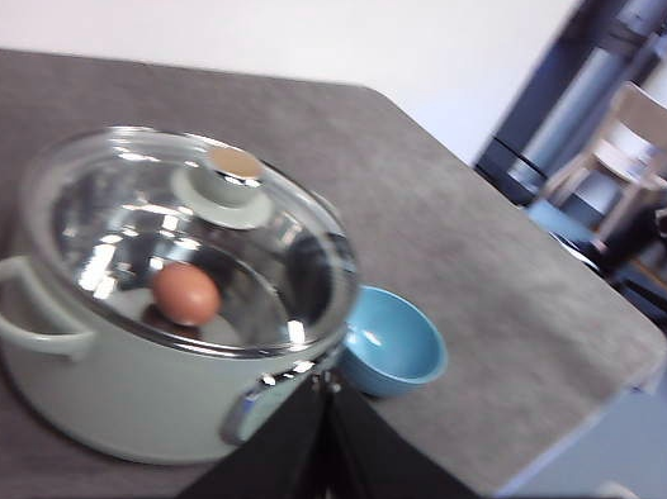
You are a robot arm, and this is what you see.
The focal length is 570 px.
Is the lid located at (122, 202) positioned less than 500 millimeters from the arm's fingertips? Write 1 for yes and 0 for no. 1
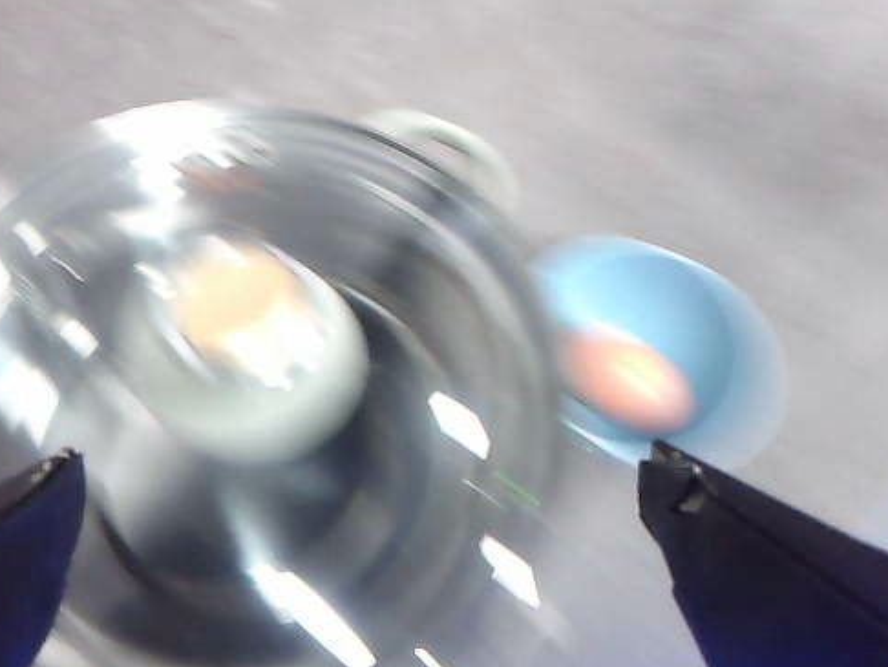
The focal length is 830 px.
Is the lid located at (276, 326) positioned less than 300 millimeters from the arm's fingertips? Write 1 for yes and 0 for no. 1
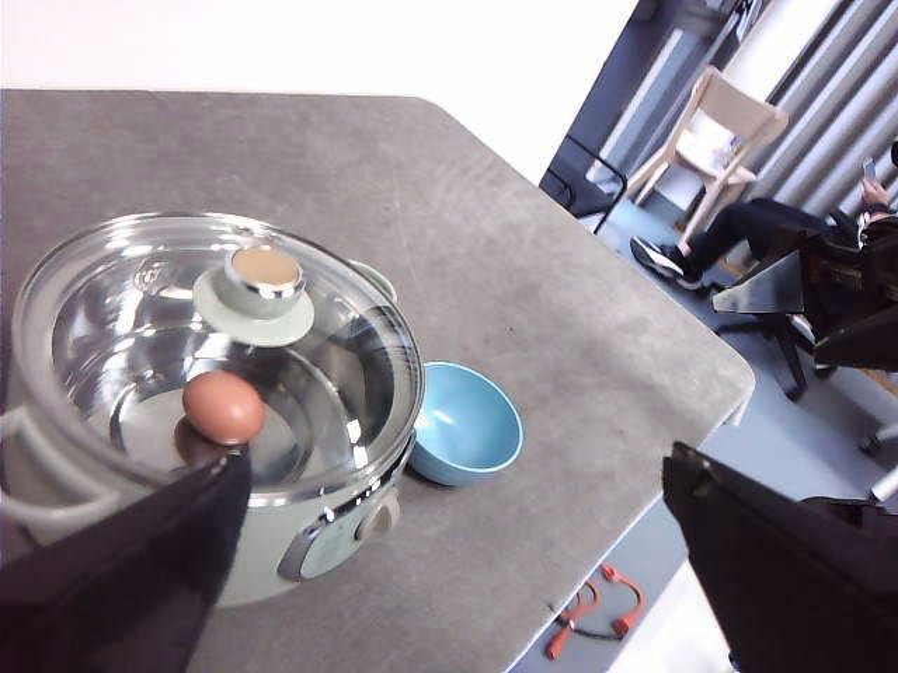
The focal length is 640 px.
Is the lid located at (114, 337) positioned less than 700 millimeters from the arm's fingertips? Write 1 for yes and 0 for no. 1
